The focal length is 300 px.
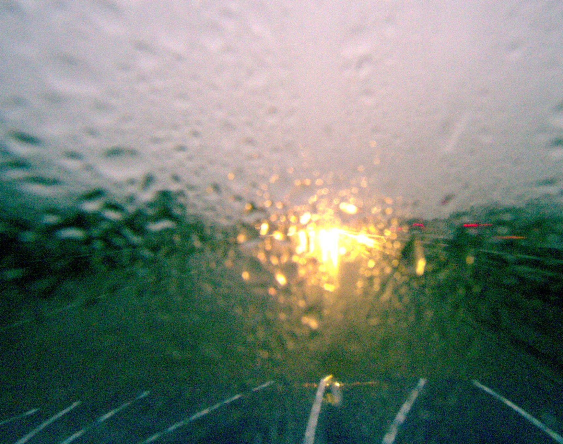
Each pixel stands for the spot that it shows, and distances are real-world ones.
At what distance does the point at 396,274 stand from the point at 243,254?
41.3ft

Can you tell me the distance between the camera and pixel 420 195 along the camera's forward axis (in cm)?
5333

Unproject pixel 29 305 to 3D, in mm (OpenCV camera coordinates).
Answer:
(-6005, 2036, 8090)

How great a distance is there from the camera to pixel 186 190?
74.4ft

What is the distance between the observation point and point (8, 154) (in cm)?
1376

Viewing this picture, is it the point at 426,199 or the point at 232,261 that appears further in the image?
the point at 426,199

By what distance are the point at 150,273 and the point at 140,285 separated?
3.12 metres

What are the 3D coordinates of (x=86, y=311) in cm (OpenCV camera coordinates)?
(-414, 196, 706)

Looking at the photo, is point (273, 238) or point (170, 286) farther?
point (273, 238)

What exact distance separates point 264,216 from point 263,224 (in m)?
3.14

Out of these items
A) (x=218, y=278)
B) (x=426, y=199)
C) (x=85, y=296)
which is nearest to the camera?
(x=85, y=296)

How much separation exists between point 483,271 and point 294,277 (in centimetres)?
578

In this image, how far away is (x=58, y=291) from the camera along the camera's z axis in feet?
32.0

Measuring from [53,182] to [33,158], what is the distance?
176cm

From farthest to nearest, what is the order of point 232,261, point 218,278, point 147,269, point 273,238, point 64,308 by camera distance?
1. point 273,238
2. point 232,261
3. point 147,269
4. point 218,278
5. point 64,308

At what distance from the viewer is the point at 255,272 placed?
38.6 feet

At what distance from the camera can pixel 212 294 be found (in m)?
7.96

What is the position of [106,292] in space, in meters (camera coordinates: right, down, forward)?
(-4.92, 2.04, 9.27)

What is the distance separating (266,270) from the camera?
11.8 m

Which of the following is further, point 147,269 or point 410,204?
point 410,204

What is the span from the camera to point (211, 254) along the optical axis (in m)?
21.6

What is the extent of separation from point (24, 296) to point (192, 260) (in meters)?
8.59

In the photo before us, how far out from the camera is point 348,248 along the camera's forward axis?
55.3m
